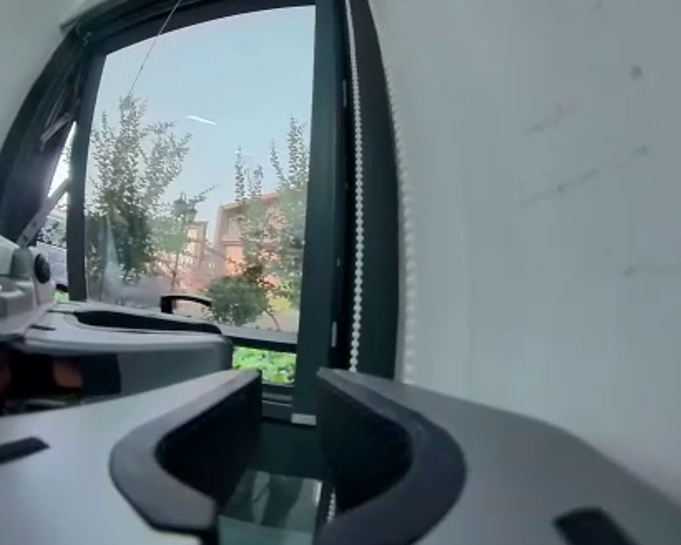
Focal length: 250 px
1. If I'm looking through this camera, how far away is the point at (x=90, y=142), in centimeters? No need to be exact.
That's 40 centimeters.
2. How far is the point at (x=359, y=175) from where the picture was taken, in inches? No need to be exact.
It's 8 inches away.
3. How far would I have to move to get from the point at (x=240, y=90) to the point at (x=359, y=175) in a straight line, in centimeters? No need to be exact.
It's about 42 centimeters.
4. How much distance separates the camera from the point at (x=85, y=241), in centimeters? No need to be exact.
It's roughly 43 centimeters from the lens.
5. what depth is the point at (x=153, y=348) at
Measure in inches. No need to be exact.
The depth is 3 inches.
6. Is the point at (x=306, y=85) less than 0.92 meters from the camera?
Yep
